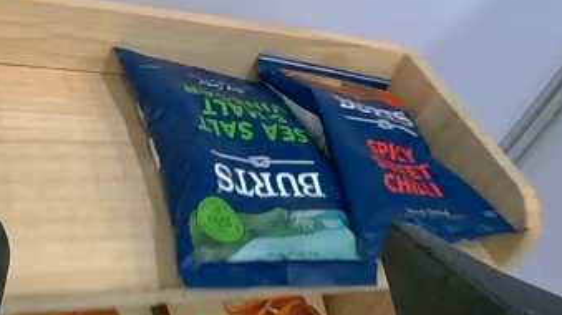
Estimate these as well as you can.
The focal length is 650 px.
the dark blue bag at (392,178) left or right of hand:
right
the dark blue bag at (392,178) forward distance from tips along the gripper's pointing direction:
19.0 centimeters
